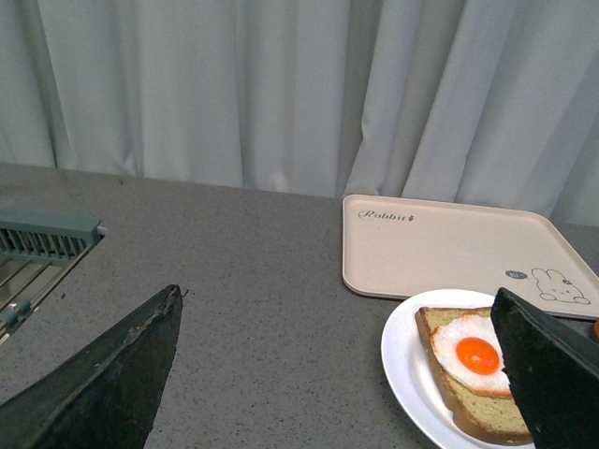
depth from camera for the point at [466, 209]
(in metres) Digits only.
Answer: 0.695
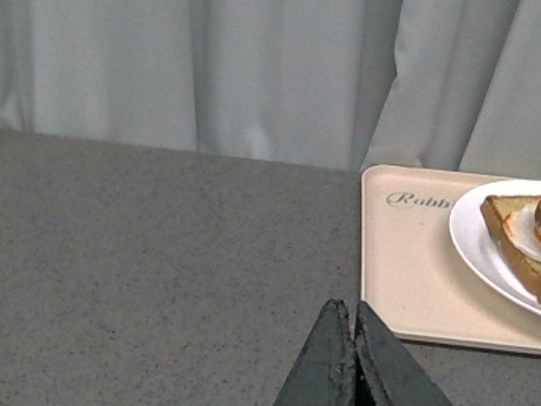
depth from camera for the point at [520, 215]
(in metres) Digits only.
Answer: 0.561
